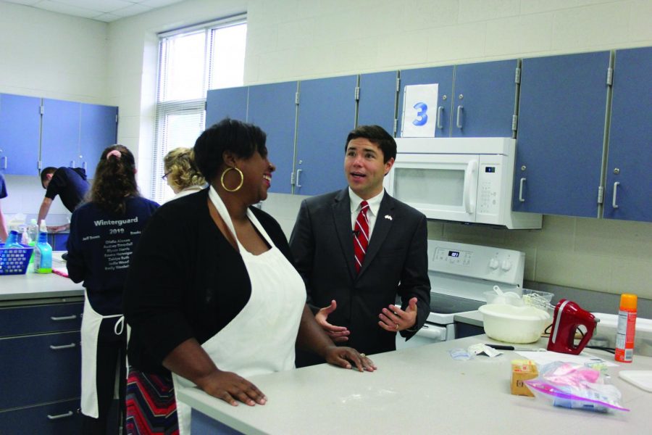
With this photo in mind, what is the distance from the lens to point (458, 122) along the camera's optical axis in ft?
10.3

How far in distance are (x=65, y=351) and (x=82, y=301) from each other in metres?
0.24

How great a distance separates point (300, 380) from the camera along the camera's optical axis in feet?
5.32

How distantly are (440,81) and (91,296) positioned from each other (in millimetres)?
2034

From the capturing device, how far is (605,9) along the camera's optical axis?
3.03m

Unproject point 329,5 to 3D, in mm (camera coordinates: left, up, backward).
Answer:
(-29, 1527, -4418)

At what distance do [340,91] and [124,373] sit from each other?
2.02 meters

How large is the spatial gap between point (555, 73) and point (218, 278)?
202 centimetres

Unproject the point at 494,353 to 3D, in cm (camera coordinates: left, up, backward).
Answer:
(-56, -45, -205)

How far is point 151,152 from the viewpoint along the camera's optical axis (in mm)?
6406

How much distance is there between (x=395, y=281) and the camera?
236 centimetres

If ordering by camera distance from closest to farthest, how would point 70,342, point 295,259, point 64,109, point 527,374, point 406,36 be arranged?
1. point 527,374
2. point 295,259
3. point 70,342
4. point 406,36
5. point 64,109

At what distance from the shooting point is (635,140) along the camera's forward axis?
261cm

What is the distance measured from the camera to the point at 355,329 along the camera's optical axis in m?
2.32

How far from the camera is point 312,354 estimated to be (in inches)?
90.4

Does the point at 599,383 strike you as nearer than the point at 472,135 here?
Yes

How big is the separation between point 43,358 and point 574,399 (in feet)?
7.89

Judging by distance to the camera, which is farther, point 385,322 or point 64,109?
point 64,109

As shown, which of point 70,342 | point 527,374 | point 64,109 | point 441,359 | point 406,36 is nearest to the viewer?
point 527,374

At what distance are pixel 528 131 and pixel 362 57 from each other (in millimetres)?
1620

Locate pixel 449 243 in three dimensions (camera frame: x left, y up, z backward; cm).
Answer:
(-69, -14, -342)

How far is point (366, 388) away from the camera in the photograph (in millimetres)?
1583

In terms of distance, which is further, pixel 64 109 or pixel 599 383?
pixel 64 109
